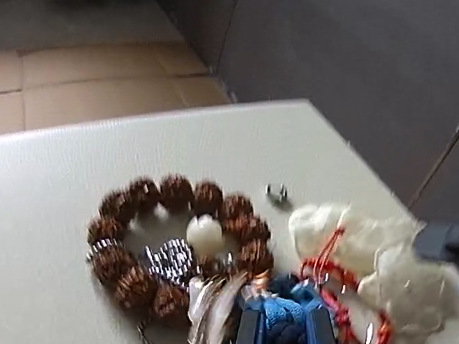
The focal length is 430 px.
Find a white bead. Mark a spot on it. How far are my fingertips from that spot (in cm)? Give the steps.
Where the fingertips would meet: pixel (281, 322), depth ≈ 13.1 cm
White bead: pixel (203, 231), depth ≈ 19.3 cm
Ahead = object depth − fingertip depth = 19.3 − 13.1 = 6.2 cm
Right of the fingertips ≈ -3.6 cm
Down from the fingertips ≈ -2.5 cm
Distance = √(ahead² + right² + down²) = √(6.2² + (-3.6)² + (-2.5)²) = 7.6 cm
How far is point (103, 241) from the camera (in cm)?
18.2
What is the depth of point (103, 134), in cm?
24.9
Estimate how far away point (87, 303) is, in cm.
17.3
